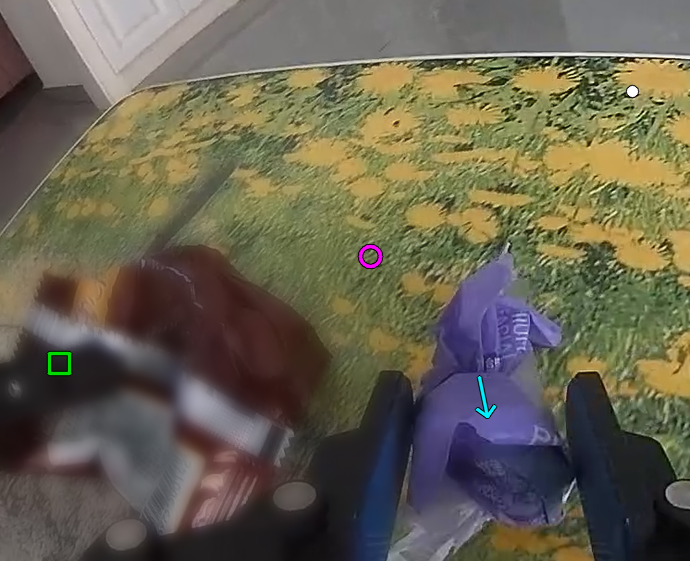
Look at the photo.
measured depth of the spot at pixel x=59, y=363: 16.0 centimeters
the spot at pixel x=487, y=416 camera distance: 9.9 centimeters
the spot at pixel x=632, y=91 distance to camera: 19.2 centimeters
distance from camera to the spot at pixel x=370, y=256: 19.4 centimeters
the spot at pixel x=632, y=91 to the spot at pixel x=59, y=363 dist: 22.6 centimeters
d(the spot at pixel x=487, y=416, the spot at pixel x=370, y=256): 10.2 centimeters
